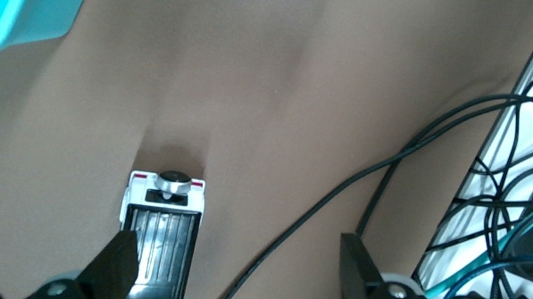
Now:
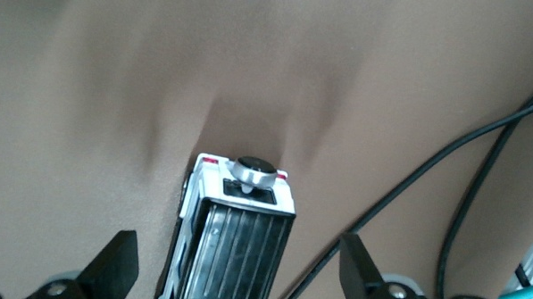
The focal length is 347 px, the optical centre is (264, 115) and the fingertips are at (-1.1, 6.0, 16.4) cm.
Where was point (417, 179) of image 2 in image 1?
[321, 207]
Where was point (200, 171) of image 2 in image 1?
[131, 185]
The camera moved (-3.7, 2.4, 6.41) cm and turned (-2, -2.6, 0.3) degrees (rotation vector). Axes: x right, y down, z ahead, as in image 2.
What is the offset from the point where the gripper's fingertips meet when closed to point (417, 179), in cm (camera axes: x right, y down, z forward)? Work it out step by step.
Same point in image 1: (321, 207)
Lens distortion: small
With the camera's turn undone = (321, 207) rotated by (2, 2.6, -0.3) degrees = (337, 195)
Shift in x = 337 - 417 = -80 px
Pixels from centre = 337 - 264 = 73 px
Depth = (focal length × move right - pixels from centre × move ahead) / shift = (347 × (-3.7) - 73 × 6.41) / (-80) = (-1283.9 - 467.93) / (-80) = -1751.83 / (-80) = 21.9 cm
Right of the camera = (x - centre x) × depth / focal length = (417 - 264) × 21.9 / 347 = 9.7 cm
Down from the camera = (y - centre y) × depth / focal length = (179 - 115) × 21.9 / 347 = 4.0 cm
Offset = (right, down, depth) - fingertips = (9.7, 4.0, 21.9) - (-1.1, 6.0, 16.4) = (10.8, -2.0, 5.5) cm
Between the fingers? no
